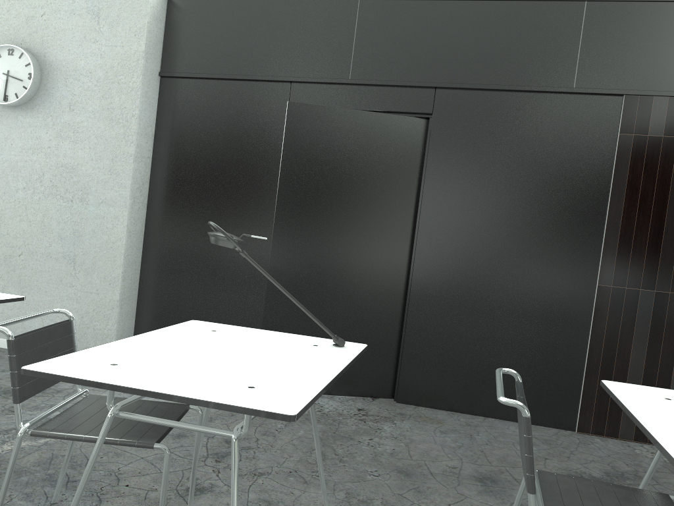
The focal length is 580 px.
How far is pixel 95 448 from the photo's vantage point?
1.49 metres

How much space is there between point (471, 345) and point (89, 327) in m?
2.52

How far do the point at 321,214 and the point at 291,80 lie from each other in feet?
3.05

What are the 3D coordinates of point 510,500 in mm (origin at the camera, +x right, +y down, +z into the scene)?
(735, 1047, 2474)

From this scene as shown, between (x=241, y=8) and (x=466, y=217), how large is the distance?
2043mm

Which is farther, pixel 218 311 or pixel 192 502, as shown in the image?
pixel 218 311

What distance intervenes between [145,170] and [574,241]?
281cm

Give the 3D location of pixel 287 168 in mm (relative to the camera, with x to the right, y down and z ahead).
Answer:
(-306, -521, 3593)

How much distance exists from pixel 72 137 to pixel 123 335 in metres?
1.38

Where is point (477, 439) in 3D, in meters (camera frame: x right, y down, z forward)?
(0.77, 1.02, 3.18)

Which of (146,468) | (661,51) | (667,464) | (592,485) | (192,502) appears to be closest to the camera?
(592,485)

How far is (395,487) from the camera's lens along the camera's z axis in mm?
2493

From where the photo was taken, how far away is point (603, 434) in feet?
11.3

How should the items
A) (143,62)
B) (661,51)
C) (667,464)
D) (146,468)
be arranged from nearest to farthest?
(146,468)
(667,464)
(661,51)
(143,62)

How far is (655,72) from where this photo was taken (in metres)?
3.32

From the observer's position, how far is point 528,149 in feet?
11.4

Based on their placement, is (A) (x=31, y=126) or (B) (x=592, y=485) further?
(A) (x=31, y=126)

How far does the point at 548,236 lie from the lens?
3464 millimetres

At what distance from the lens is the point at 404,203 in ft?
12.1

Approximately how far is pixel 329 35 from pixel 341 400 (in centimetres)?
233

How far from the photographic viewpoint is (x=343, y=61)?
147 inches

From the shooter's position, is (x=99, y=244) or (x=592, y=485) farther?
(x=99, y=244)

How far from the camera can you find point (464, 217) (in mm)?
3572
